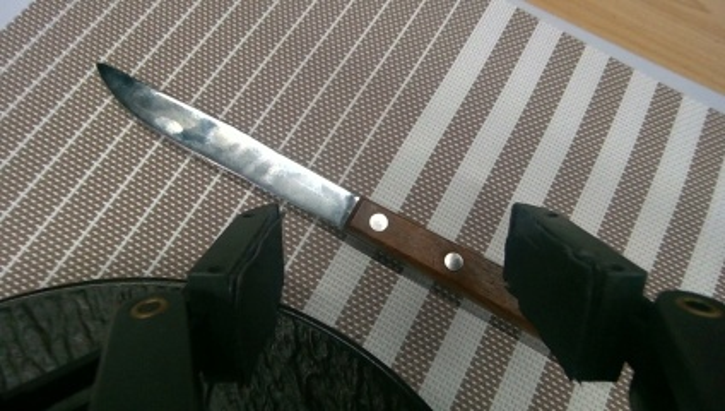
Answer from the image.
Q1. When the blade at pixel (195,131) is dragged toward the photo's centre, which side of it trails, right or left?
A1. left

Q2. If you sort the wooden handle at pixel (385,230) and the blade at pixel (195,131) by x ascending, which is at index 0, the wooden handle at pixel (385,230) or the blade at pixel (195,131)?
A2. the blade

